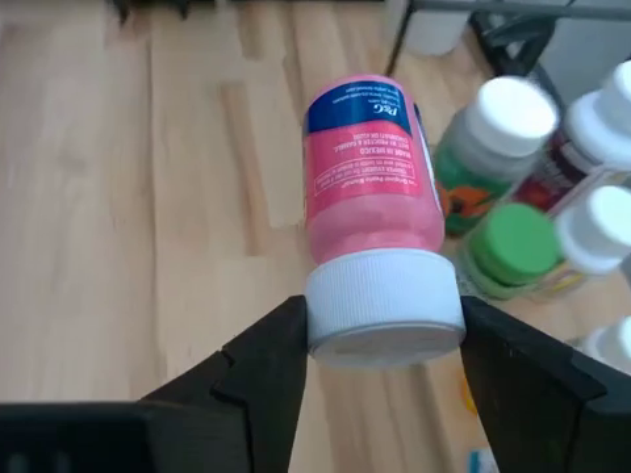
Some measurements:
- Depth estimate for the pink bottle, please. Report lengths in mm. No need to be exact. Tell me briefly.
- Around 103 mm.
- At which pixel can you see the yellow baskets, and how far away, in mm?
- This photo doesn't show any yellow baskets.
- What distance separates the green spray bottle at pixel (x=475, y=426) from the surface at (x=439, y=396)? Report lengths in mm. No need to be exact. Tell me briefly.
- The camera can't see the green spray bottle from here.
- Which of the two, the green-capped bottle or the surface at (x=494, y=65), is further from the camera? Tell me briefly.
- Looks like the surface at (x=494, y=65).
